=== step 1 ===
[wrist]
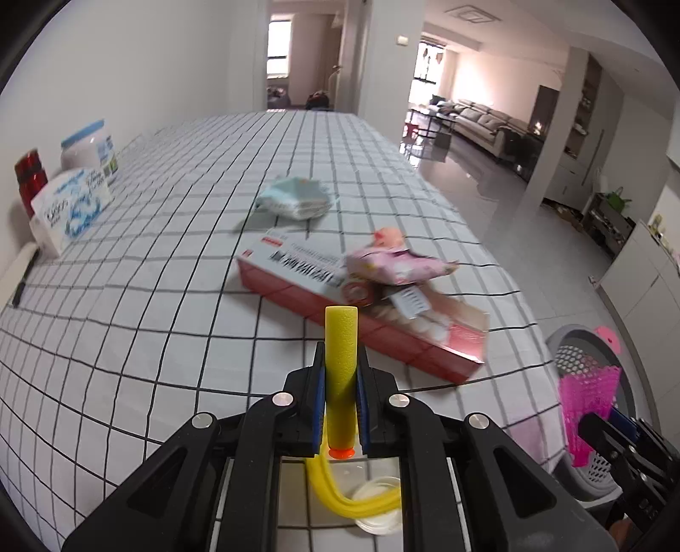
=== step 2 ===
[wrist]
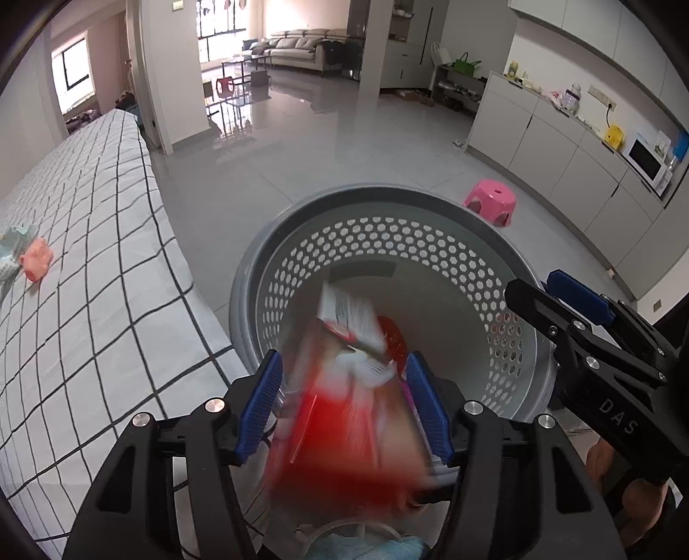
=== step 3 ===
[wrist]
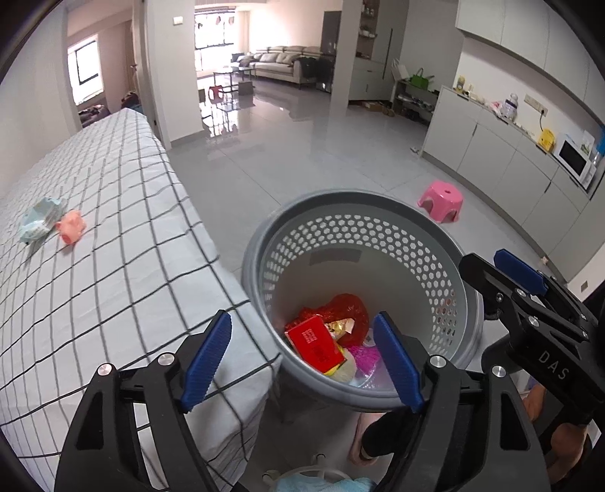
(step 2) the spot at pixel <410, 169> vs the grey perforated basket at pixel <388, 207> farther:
The spot at pixel <410, 169>
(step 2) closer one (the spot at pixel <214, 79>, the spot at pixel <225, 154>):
The spot at pixel <225, 154>
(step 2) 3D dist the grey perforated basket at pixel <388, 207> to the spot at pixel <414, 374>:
20.5 cm
